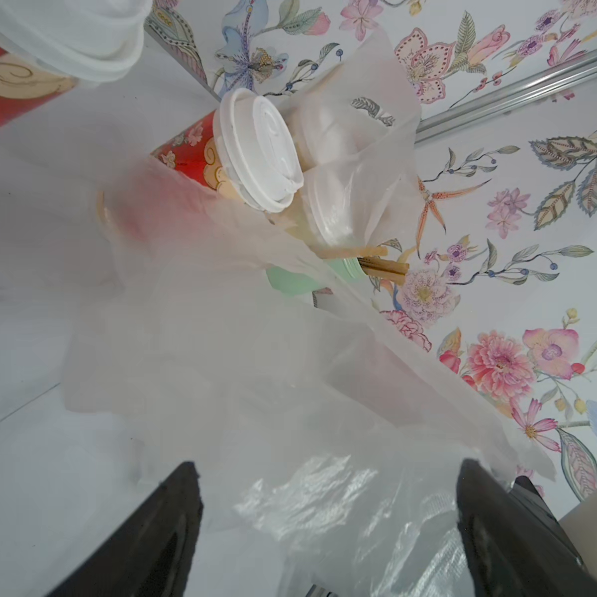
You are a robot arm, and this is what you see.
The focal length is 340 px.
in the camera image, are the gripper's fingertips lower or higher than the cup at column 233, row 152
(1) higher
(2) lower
2
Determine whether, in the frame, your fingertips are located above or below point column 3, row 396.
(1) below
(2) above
1
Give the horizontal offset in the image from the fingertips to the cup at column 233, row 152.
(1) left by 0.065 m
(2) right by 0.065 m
1
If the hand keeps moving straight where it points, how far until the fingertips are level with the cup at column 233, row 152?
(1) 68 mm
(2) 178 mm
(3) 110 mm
2
